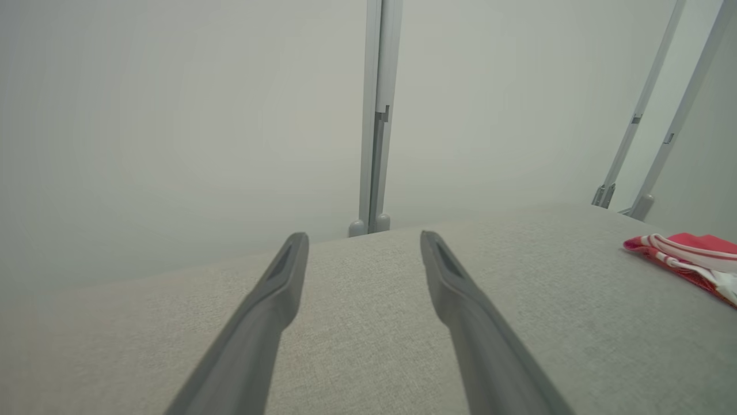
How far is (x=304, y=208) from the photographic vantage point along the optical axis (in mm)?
630

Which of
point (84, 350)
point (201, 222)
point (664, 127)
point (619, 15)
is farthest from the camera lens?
point (664, 127)

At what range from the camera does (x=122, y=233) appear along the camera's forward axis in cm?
49.6

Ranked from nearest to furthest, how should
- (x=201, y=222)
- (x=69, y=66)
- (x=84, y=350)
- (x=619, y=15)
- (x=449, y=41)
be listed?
(x=84, y=350)
(x=69, y=66)
(x=201, y=222)
(x=449, y=41)
(x=619, y=15)

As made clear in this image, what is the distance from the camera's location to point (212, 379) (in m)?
0.055

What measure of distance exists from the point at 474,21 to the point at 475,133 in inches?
9.94

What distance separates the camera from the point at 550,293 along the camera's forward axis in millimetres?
281

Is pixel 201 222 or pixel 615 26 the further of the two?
pixel 615 26

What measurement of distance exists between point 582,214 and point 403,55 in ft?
1.510

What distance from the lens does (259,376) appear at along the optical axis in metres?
0.064

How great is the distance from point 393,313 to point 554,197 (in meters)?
1.019

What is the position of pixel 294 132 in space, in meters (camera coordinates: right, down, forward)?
(-0.143, -0.170, 0.552)

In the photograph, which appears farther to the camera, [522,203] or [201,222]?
[522,203]

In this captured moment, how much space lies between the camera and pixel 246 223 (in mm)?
587

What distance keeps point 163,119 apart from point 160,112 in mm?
12

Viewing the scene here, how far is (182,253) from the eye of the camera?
55.7 centimetres

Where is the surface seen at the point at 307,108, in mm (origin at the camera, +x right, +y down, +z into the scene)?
(-116, -214, 543)

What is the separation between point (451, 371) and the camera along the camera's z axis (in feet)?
0.655

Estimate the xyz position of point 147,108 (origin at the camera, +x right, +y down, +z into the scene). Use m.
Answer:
(-0.349, -0.178, 0.438)

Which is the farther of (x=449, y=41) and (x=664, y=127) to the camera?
(x=664, y=127)

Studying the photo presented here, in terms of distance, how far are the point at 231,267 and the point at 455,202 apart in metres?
0.660

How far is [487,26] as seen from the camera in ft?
2.027

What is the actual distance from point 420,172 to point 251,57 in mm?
447
